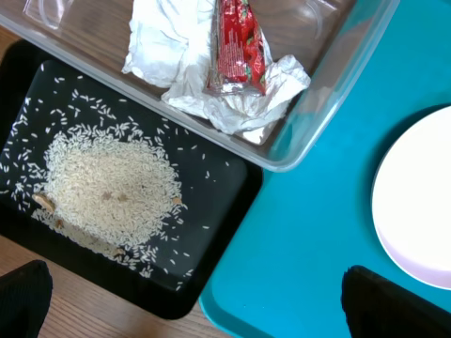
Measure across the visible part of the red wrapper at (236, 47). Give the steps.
Physical size ≈ 4.7 cm
Edge pixels: (211, 47), (263, 47)
Apparent size = 263 - 211 = 52 px
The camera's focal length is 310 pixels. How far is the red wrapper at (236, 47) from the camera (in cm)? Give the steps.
Depth = focal length * physical size / apparent size = 310 * 4.7 / 52 = 28.0 cm
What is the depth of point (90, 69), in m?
0.24
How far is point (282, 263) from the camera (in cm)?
33.2
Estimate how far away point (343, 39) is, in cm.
26.8
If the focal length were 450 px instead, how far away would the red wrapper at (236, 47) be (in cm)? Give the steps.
Depth = focal length * physical size / apparent size = 450 * 4.7 / 52 = 40.7 cm
